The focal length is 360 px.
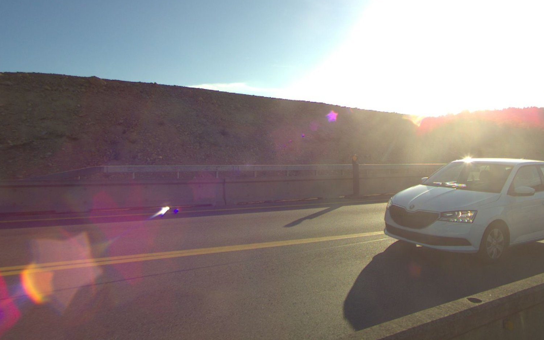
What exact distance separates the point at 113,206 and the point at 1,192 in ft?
8.21

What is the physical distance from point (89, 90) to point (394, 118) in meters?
22.8

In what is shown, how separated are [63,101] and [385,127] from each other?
21457 millimetres

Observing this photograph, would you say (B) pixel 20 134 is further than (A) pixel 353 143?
No

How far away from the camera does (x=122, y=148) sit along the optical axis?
14.4 m

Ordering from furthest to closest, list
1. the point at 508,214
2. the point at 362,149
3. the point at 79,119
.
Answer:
the point at 362,149 → the point at 79,119 → the point at 508,214

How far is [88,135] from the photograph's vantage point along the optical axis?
14.3 metres

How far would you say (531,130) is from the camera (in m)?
42.4

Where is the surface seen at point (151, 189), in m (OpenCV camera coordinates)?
(-3.32, 0.51, 9.82)

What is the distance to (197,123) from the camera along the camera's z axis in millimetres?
17942

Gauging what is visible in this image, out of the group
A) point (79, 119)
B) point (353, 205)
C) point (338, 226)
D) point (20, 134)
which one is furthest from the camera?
point (79, 119)

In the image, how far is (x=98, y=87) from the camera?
1757 centimetres

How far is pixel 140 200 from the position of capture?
956 cm

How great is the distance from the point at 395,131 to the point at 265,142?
13312mm

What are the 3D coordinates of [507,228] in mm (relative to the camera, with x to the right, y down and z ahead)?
(3416, 816, 5325)

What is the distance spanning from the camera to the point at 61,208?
8725 mm

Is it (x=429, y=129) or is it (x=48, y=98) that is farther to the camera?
(x=429, y=129)

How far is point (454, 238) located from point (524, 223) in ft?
3.41

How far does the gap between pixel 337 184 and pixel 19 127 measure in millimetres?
12273

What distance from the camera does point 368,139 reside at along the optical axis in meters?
24.0

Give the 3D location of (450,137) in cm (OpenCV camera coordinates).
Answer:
(1531, -270, 3098)

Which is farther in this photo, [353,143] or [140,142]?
[353,143]

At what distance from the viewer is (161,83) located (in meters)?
20.8
